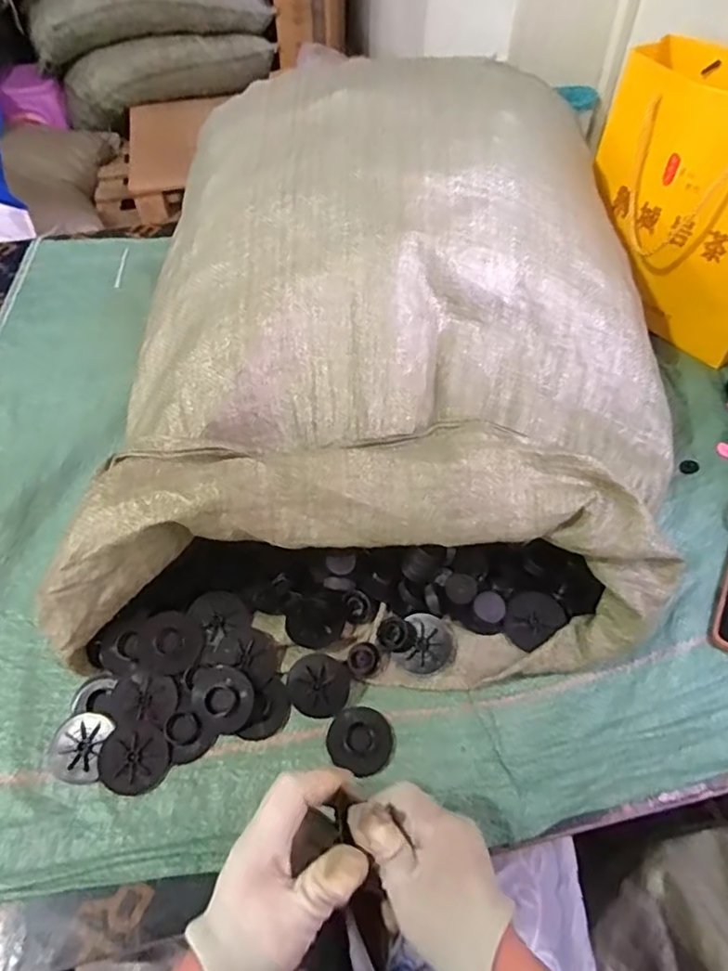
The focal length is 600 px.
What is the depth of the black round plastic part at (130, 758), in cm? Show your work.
Endpoints: (134, 721), (134, 796)
Physical size: about 5.9 cm
Size in the image = 796 - 721 = 75 px
Distance = focal length * physical size / size in the image = 600 * 5.9 / 75 = 47.2 cm
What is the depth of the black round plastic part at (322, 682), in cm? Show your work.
Endpoints: (317, 652), (317, 719)
Physical size: about 5.4 cm
Size in the image = 719 - 652 = 67 px
Distance = focal length * physical size / size in the image = 600 * 5.4 / 67 = 48.4 cm
